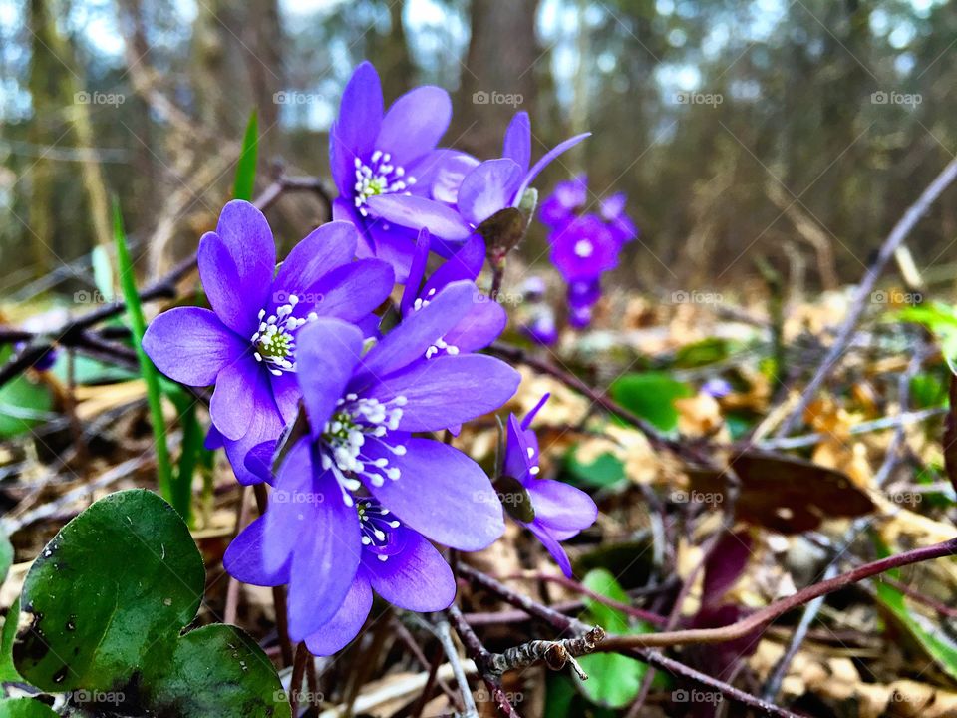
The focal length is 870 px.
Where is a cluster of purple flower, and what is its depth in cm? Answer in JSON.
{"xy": [366, 370], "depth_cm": 7.6}
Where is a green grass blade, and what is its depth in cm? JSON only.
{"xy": [146, 365], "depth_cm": 10.6}
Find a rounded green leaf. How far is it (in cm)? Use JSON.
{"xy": [109, 594], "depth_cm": 8.1}
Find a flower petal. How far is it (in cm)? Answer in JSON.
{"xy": [310, 541], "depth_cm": 7.0}
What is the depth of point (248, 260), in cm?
8.1
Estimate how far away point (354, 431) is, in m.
0.08
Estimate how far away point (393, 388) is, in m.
0.08
